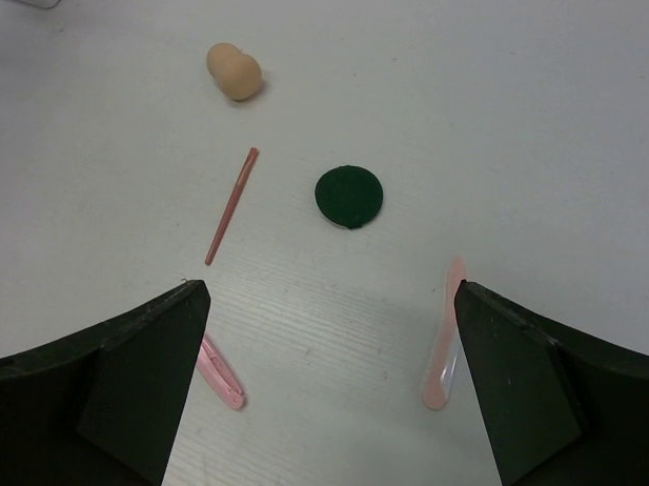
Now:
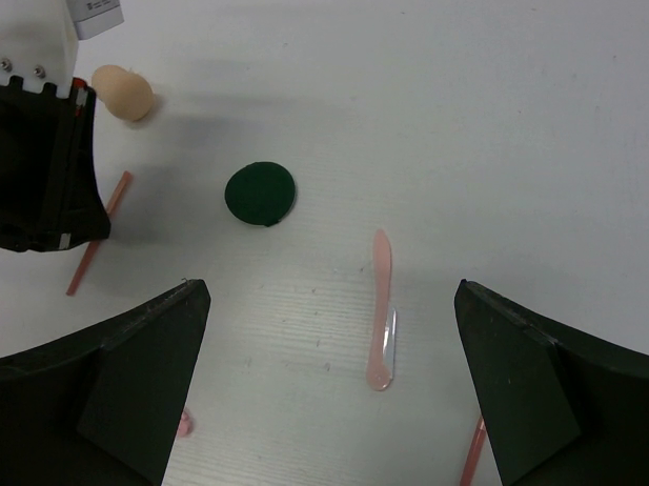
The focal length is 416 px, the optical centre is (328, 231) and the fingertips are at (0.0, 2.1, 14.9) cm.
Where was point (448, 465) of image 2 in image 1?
out of view
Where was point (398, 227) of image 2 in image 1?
[474, 257]
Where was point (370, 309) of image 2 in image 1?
[436, 329]
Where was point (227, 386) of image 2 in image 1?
[286, 372]
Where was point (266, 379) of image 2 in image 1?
[325, 374]
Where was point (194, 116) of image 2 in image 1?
[295, 108]
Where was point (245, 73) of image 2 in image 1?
[351, 77]
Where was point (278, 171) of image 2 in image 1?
[368, 178]
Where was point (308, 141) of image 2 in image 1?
[401, 155]
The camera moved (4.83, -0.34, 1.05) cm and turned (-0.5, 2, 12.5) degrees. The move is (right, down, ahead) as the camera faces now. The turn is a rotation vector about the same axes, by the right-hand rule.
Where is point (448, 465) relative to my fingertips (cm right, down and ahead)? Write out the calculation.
Match in image 1: out of view, so can't triangulate
Depth by eye ~ 23.9 cm
Right of the camera ~ 7.0 cm
Down from the camera ~ 13.6 cm
Offset = (right, down, depth) - fingertips = (7.0, 13.6, 23.9) - (0.0, 2.1, 14.9) = (7.0, 11.5, 9.0) cm
Between the fingers? no
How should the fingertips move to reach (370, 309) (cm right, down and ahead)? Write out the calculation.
Match in image 1: (436, 329)
Lens distortion: small
Without the rotation = (436, 329) rotated by (0.5, -2, -12.5) degrees = (439, 300)
Shift in x = 439 - 370 = 69 px
Pixels from centre = 439 - 328 = 111 px
Depth = (focal length * move right - pixels from centre * move ahead) / shift = (416 * 4.83 - 111 * 1.05) / 69 = (2009.28 - 116.55) / 69 = 1892.73 / 69 = 27.4 cm
Right of the camera = (x - centre x) * depth / focal length = (370 - 328) * 27.4 / 416 = 2.8 cm
Down from the camera = (y - centre y) * depth / focal length = (309 - 231) * 27.4 / 416 = 5.1 cm
Offset = (right, down, depth) - fingertips = (2.8, 5.1, 27.4) - (0.0, 2.1, 14.9) = (2.8, 3.0, 12.5) cm
Between the fingers? no
